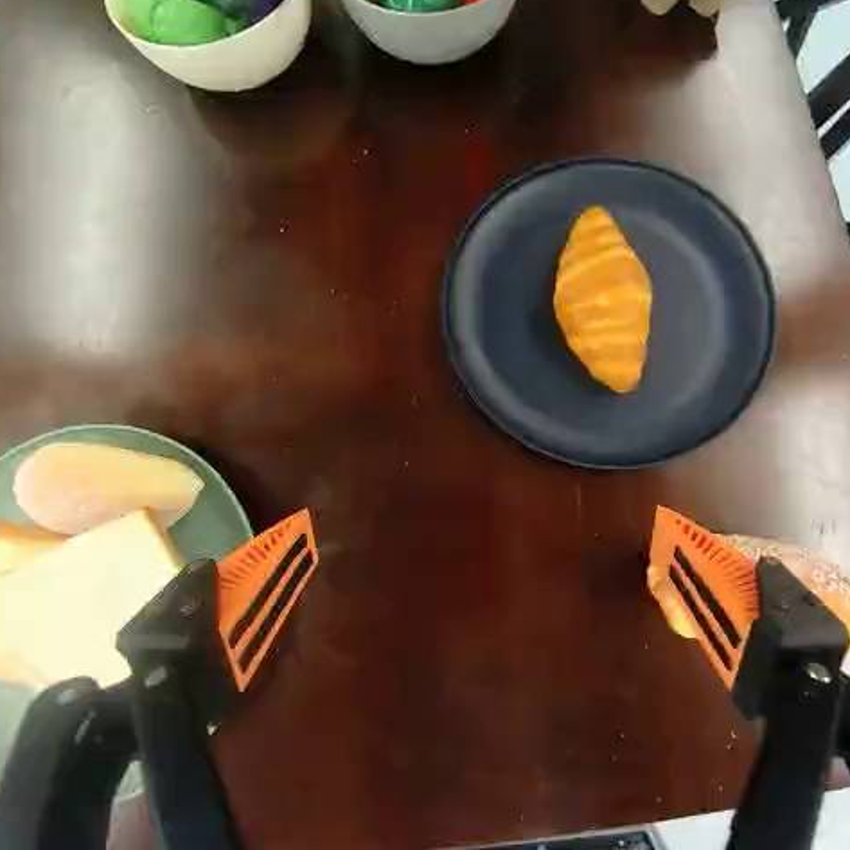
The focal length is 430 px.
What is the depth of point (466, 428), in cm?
33.2
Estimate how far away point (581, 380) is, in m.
0.33
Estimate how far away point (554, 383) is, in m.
0.33
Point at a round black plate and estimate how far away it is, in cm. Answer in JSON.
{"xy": [710, 371], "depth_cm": 33.5}
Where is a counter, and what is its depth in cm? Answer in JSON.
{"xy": [412, 707], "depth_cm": 29.8}
